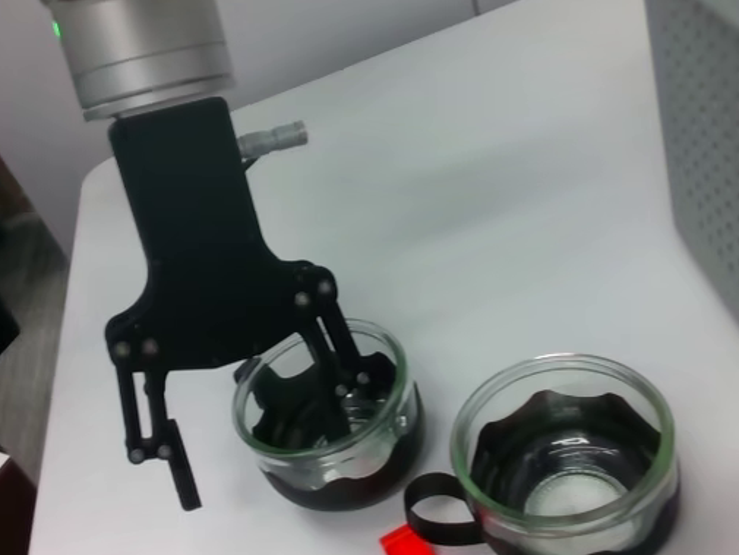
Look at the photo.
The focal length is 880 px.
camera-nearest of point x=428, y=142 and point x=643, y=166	point x=643, y=166
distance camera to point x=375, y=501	35.8 centimetres
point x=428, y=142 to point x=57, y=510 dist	30.3 centimetres
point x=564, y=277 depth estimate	42.9 centimetres
